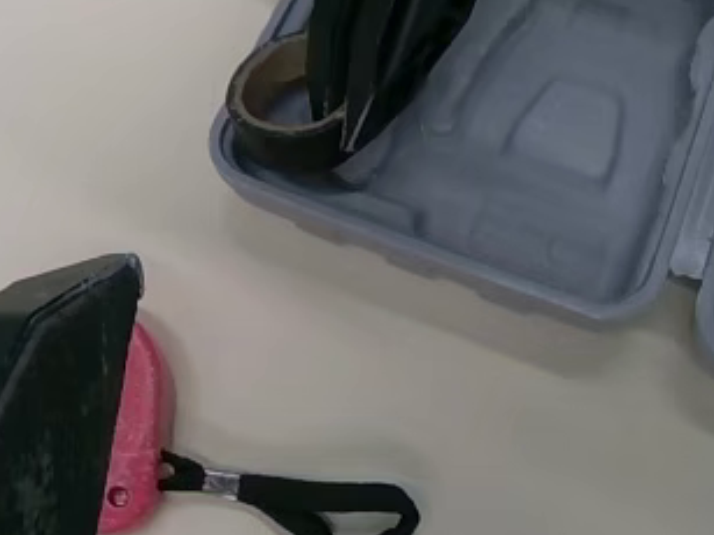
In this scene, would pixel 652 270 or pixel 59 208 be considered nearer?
pixel 652 270

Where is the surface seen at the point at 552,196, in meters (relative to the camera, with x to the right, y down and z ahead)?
(0.051, -0.018, 0.235)

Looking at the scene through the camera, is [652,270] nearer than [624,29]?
Yes

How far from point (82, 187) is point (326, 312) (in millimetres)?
78

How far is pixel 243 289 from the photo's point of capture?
23.9cm

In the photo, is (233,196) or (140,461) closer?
(140,461)

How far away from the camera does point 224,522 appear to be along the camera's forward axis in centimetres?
22.3

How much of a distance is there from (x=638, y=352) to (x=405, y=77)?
89mm

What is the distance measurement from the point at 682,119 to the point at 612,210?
0.108 ft

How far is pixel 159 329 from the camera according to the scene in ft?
0.779

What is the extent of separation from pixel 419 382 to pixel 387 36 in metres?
0.085

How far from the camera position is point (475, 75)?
0.246 meters

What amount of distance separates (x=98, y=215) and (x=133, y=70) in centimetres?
4.6

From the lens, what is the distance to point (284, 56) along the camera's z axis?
232 mm

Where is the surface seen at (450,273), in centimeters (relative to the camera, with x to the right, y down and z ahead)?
(2.4, 0.1, 23.4)

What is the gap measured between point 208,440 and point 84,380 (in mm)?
146

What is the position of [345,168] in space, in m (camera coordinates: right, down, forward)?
(-0.003, -0.025, 0.234)

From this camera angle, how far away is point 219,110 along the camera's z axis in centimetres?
25.8

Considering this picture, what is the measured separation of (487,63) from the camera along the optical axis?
0.248m

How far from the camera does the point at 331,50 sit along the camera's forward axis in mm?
204

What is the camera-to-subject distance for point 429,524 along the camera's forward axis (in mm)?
218
